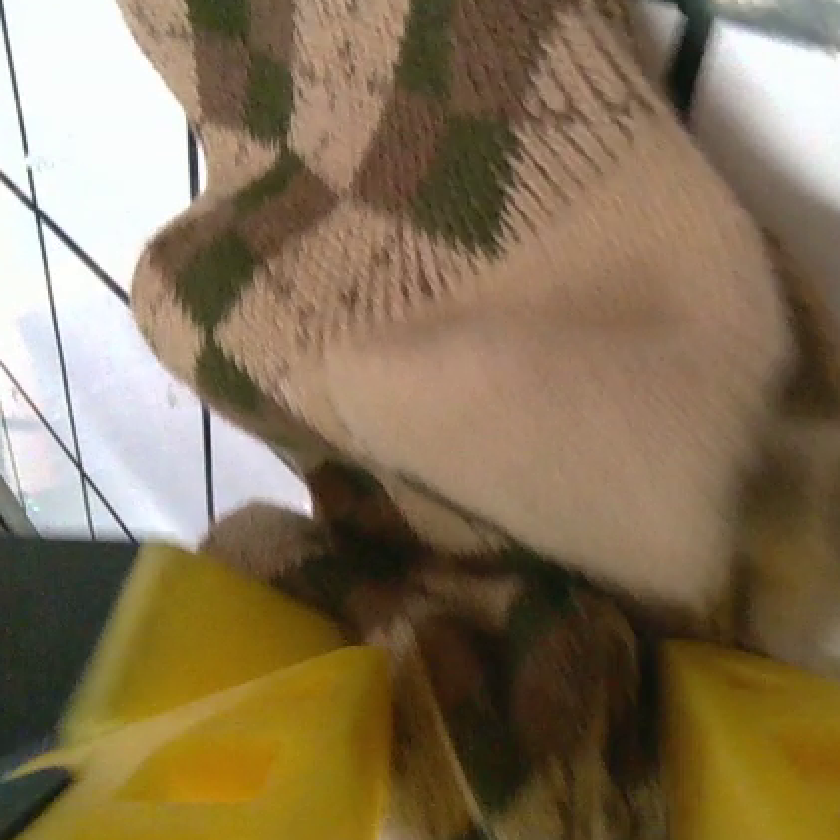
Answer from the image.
Move the jaws to point at the tan-and-brown argyle knitted sock @ (463, 268): how far each way?
=> 7 mm left, 47 mm up
Find the depth of the tan-and-brown argyle knitted sock @ (463, 268).
=> approx. 82 mm
